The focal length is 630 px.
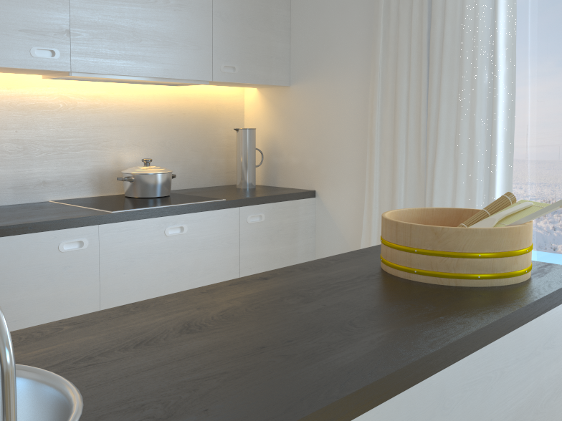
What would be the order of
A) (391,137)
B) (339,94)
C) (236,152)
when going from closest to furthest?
(391,137), (339,94), (236,152)

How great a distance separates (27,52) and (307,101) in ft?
5.26

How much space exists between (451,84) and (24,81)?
1986 mm

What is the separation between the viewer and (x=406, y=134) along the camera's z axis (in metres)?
3.11

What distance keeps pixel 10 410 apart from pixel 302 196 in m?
2.99

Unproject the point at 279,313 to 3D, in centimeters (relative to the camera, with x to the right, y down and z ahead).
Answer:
(0, 20, 128)

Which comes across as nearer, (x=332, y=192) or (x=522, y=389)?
(x=522, y=389)

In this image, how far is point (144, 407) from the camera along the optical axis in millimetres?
854

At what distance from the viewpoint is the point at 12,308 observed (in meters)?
2.39

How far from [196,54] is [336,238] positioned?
126 cm

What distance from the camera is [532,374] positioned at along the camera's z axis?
1.40 meters

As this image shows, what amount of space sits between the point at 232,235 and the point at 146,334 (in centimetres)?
204

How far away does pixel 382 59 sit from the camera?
318 cm

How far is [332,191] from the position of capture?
3549 millimetres

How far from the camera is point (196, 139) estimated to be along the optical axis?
3711 mm

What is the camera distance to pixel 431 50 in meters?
2.94

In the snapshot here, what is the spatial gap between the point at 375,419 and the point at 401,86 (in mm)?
2357

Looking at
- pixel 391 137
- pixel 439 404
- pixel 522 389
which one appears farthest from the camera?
pixel 391 137

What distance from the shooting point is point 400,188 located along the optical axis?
123 inches

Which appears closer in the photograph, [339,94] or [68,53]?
[68,53]

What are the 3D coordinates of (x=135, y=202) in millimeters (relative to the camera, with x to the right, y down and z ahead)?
(-696, -40, 3018)

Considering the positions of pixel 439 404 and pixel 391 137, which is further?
pixel 391 137

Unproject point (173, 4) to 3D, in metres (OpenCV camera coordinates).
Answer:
(-0.52, -1.00, 3.02)
